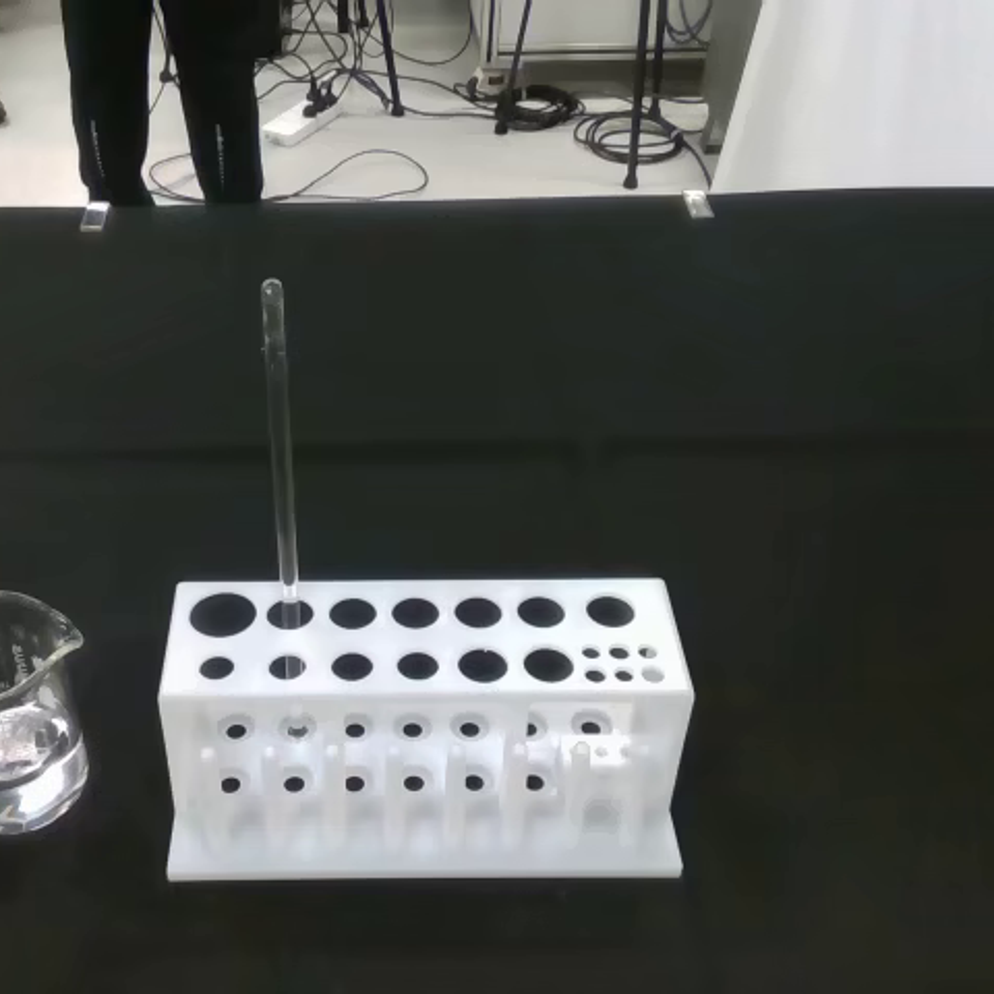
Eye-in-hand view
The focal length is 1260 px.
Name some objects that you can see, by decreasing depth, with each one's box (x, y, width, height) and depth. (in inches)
black tripod: [495, 0, 174, 191], 114.2 in
coiled black cable: [574, 104, 138, 84], 112.0 in
white power strip: [261, 99, 83, 48], 111.5 in
glass stirring rod: [261, 280, 41, 399], 19.1 in

